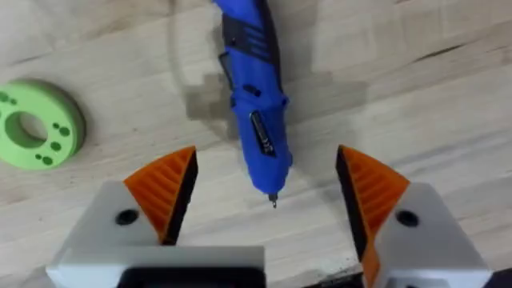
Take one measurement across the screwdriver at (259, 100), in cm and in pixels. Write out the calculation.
Physical span ≈ 5.3 cm
Endpoints: (230, 106), (285, 96)
Apparent span = sqrt((285 - 230)^2 + (106 - 96)^2) = 56 px
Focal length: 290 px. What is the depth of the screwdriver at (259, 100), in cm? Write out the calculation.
Distance = focal length * physical span / apparent span = 290 * 5.3 / 56 = 27.4 cm
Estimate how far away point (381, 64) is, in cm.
30.4
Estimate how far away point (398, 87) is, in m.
0.315
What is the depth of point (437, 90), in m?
0.320
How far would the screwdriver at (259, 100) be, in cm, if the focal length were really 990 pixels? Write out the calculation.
Distance = focal length * physical span / apparent span = 990 * 5.3 / 56 = 93.7 cm
